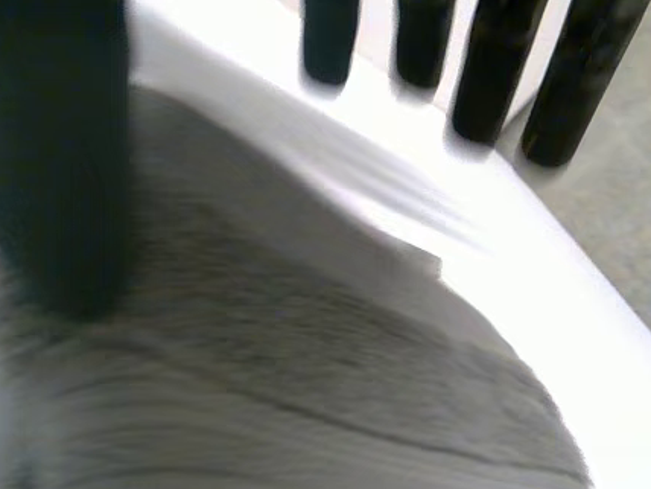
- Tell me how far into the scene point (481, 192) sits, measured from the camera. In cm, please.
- approximately 60.9 centimetres
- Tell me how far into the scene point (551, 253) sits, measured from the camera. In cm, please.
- approximately 60.4 centimetres
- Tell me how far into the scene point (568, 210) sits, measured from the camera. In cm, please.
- approximately 75.8 centimetres
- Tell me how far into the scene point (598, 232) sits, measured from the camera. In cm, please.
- approximately 71.7 centimetres
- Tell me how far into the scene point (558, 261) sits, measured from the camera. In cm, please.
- approximately 60.1 centimetres
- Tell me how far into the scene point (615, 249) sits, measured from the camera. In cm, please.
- approximately 69.4 centimetres
